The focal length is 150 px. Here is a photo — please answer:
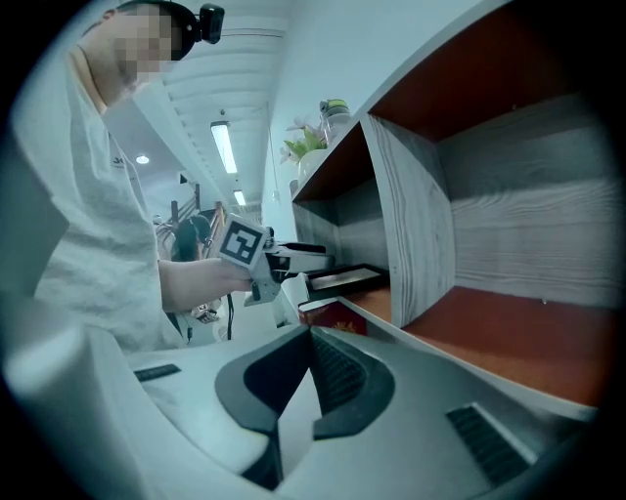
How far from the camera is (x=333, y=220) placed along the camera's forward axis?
418mm

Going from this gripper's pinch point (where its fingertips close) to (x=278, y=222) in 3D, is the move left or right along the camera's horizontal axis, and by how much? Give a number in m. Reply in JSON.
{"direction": "left", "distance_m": 0.360}

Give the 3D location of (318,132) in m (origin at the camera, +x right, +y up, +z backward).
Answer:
(0.011, 0.273, -0.297)

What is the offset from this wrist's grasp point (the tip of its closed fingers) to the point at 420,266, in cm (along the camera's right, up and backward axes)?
(10.6, 3.5, -1.2)

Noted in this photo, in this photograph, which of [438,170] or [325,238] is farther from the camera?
[325,238]

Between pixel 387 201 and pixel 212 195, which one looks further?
pixel 212 195

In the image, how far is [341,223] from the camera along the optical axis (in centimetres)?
40.2

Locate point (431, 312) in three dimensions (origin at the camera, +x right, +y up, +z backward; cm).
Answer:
(12.2, -6.8, -12.0)

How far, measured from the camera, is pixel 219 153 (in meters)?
1.539

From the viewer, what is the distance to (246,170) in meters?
2.671

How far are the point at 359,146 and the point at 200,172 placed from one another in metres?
3.007

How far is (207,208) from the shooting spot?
3.213 metres

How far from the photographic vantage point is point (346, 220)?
0.379 m

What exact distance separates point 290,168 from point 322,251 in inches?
29.31

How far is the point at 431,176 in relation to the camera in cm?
13.1

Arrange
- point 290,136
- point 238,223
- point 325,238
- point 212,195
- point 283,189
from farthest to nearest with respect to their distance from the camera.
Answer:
point 212,195 > point 283,189 > point 290,136 > point 325,238 > point 238,223

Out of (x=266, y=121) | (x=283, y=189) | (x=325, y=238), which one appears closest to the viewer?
(x=325, y=238)

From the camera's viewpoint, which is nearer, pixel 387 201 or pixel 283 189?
pixel 387 201

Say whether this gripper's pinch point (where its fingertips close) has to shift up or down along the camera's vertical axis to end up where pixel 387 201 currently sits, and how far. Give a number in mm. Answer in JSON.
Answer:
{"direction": "up", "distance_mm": 90}

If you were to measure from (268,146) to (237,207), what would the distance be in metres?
2.773

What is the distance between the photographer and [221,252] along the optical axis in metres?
0.195

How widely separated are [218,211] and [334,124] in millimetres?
3918

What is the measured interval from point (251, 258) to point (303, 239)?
0.206m

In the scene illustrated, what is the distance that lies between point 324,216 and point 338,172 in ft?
0.599

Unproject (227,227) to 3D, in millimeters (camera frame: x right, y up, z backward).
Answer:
(-127, 29, -197)

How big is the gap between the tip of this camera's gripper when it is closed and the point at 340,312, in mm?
255

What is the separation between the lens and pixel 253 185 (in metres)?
3.355
